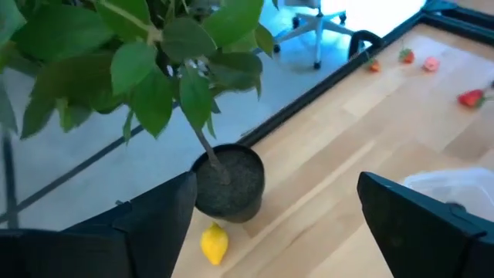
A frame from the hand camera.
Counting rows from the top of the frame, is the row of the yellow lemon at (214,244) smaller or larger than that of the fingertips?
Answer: larger
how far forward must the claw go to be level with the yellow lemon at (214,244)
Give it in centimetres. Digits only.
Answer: 22
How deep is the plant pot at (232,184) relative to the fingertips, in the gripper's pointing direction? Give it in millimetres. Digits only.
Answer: 246
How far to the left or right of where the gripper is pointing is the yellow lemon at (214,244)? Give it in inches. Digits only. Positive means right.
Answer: -3
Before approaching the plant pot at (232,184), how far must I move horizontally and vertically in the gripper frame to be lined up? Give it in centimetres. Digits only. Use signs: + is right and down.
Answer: -4, 14
